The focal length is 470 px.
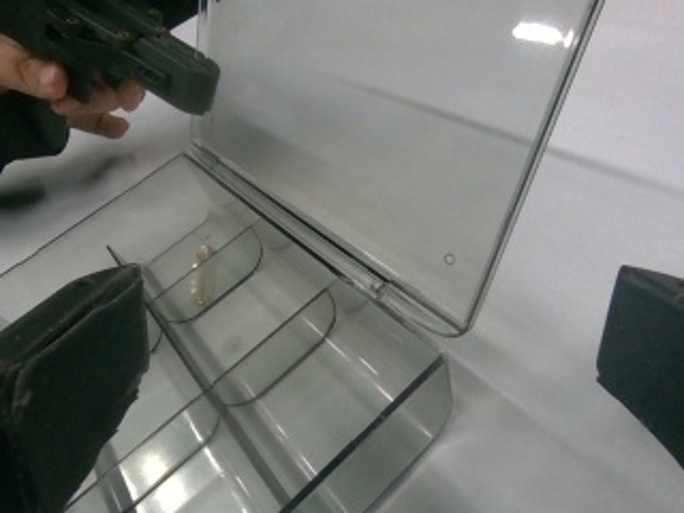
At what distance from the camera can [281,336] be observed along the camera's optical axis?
20.0 centimetres

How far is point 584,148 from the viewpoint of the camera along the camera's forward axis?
0.230 meters

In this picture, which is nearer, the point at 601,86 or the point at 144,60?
the point at 144,60

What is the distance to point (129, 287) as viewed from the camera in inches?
3.12

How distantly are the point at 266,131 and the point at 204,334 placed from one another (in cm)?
9.7

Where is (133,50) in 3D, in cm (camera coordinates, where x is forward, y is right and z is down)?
(21.9, -10.1, -10.0)

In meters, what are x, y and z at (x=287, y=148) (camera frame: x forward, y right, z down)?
(0.199, -0.024, -0.046)

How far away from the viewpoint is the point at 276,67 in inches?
7.89

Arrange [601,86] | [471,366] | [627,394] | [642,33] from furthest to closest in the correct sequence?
[642,33]
[601,86]
[471,366]
[627,394]

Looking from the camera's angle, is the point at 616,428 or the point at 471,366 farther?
the point at 471,366

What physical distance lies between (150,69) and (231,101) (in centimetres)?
4.1

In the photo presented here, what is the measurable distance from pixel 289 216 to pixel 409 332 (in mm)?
76

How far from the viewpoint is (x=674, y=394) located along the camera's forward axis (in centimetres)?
7.3

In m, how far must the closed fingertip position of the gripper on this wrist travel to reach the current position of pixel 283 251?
0.126

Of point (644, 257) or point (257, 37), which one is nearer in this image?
point (644, 257)

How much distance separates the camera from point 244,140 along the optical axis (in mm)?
221

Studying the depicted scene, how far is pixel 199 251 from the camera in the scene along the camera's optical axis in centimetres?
25.1

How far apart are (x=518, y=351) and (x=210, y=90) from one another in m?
0.181

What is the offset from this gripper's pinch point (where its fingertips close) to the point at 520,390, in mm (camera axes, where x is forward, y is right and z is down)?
(49, 57, 39)

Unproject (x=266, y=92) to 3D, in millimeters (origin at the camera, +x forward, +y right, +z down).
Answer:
(207, -34, -73)

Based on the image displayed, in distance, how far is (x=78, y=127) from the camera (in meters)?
0.311

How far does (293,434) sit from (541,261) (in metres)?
0.120

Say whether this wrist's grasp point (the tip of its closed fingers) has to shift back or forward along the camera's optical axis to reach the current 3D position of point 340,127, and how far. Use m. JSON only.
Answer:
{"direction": "forward", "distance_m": 0.063}

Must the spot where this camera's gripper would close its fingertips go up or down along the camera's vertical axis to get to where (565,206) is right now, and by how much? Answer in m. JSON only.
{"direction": "up", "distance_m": 0.029}

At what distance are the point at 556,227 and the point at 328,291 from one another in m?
0.102

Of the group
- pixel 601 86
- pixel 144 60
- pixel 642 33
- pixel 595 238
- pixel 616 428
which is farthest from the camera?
pixel 642 33

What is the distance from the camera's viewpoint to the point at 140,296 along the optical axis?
83 mm
